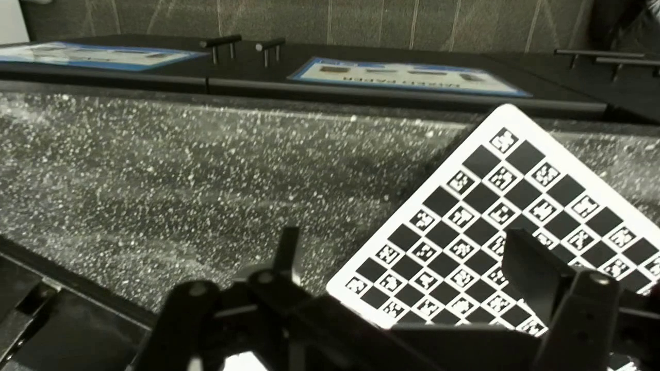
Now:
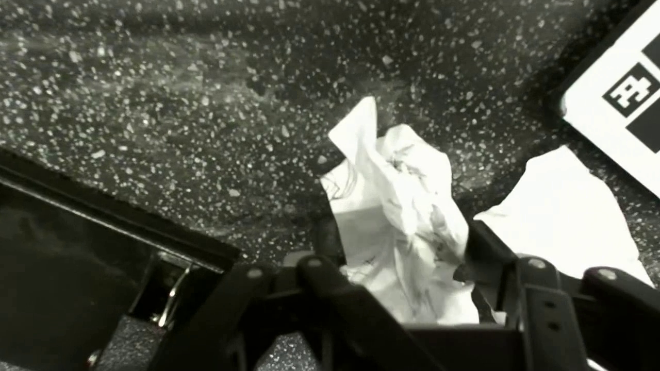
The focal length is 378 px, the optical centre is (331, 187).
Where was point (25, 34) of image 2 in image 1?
[101, 234]
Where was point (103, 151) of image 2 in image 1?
[127, 281]
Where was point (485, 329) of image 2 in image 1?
on the gripper
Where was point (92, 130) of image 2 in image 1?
[124, 271]
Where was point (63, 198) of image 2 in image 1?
[105, 302]
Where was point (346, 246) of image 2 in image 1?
hidden
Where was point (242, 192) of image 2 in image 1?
hidden
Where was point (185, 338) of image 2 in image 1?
on the gripper
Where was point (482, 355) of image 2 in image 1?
on the gripper
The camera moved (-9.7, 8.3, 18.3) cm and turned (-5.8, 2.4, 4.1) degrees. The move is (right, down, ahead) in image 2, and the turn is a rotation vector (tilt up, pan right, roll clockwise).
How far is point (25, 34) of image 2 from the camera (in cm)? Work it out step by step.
Same point in image 1: (101, 234)
Lens distortion: small
With the camera's turn undone = (101, 234) rotated by (5.8, -2.4, -4.1) degrees = (84, 213)
Disparity in y = 213 - 34 = 179 px
Pixels from centre = 213 - 187 = 26 px
Depth = (focal length * move down - pixels from centre * move ahead) / disparity = (378 * 8.3 - 26 * 18.3) / 179 = (3137.4 - 475.8) / 179 = 2661.6 / 179 = 14.9 cm
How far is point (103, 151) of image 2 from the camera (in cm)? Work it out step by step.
Same point in image 1: (127, 281)
Lens distortion: small
With the camera's turn undone = (127, 281) rotated by (5.8, -2.4, -4.1) degrees = (117, 258)
Disparity in y = 258 - 151 = 107 px
Pixels from centre = 258 - 187 = 71 px
Depth = (focal length * move down - pixels from centre * move ahead) / disparity = (378 * 8.3 - 71 * 18.3) / 107 = (3137.4 - 1299.3) / 107 = 1838.1 / 107 = 17.2 cm
